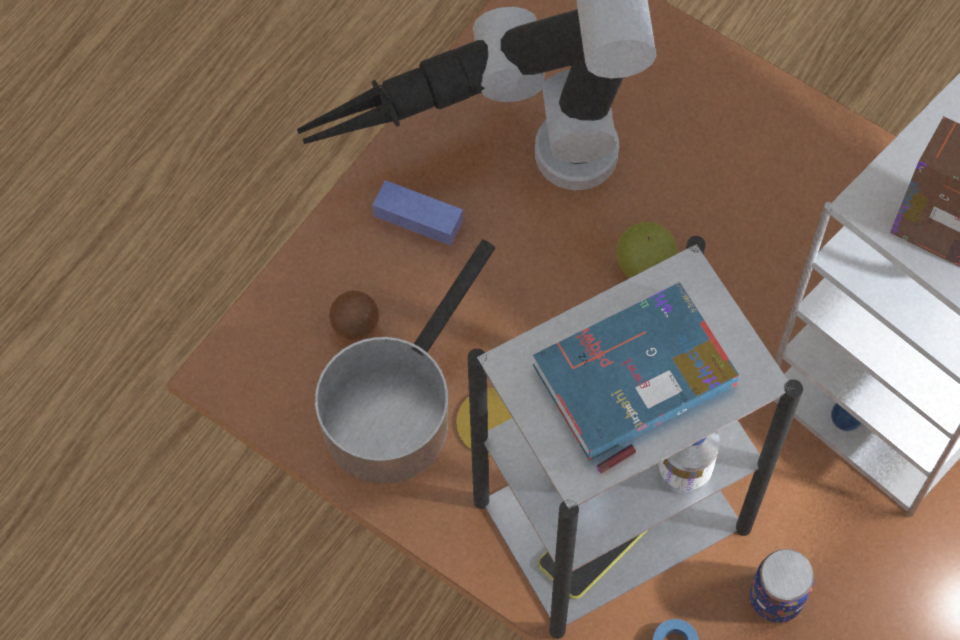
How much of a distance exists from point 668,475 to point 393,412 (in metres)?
0.472

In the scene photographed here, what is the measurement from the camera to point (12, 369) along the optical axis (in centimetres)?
337.2

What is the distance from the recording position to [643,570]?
97.74 inches

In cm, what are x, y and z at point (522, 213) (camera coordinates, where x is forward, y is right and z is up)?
(270.1, 5.9, 14.8)

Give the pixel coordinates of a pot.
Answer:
(391, 396)

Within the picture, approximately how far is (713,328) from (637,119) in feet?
2.356

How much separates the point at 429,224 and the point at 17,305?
107.1 centimetres

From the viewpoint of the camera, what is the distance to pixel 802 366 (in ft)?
8.018

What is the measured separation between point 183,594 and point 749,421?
110.1 centimetres

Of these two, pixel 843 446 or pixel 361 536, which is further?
pixel 361 536

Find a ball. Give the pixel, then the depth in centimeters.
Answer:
[354,315], 257.0 centimeters

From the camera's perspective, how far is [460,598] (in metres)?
3.196

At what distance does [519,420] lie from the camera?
2.065m

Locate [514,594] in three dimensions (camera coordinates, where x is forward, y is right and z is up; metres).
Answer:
(2.477, 0.044, -0.349)

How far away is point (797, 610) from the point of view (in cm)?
242.2

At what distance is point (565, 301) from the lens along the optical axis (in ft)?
8.679

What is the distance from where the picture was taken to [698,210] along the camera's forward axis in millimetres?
2700

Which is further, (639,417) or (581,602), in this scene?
(581,602)

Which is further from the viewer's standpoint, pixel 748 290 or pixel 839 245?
pixel 748 290
